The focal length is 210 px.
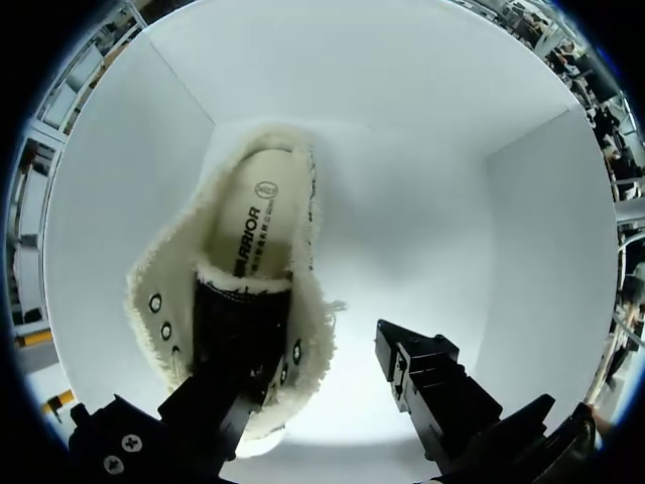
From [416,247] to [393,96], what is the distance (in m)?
0.121

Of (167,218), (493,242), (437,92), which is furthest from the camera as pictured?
(493,242)

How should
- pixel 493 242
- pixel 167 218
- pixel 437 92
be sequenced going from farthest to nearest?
pixel 493 242
pixel 167 218
pixel 437 92

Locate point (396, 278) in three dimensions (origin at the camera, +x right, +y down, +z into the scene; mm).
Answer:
(54, 24, 162)

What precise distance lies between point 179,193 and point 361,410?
0.251m

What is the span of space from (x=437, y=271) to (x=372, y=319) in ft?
0.227

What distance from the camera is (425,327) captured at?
162 mm

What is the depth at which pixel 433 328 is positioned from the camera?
163mm

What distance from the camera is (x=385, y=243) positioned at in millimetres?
162

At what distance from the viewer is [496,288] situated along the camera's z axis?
156mm

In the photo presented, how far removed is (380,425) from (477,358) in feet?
0.394

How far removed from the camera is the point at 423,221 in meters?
0.166

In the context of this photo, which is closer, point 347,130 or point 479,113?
point 479,113

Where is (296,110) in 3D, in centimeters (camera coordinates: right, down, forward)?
(-2.7, -11.7, 15.3)

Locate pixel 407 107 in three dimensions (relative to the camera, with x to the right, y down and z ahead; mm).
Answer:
(61, -109, 131)

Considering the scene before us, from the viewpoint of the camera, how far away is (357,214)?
16.2 centimetres

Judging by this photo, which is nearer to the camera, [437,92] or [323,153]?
[437,92]

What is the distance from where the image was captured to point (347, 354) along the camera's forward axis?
15.7cm

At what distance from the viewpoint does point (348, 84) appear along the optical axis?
0.388ft

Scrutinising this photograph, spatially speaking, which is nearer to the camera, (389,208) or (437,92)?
(437,92)

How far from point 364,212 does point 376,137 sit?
0.071m

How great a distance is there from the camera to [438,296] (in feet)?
0.539

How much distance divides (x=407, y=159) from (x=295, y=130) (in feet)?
0.330
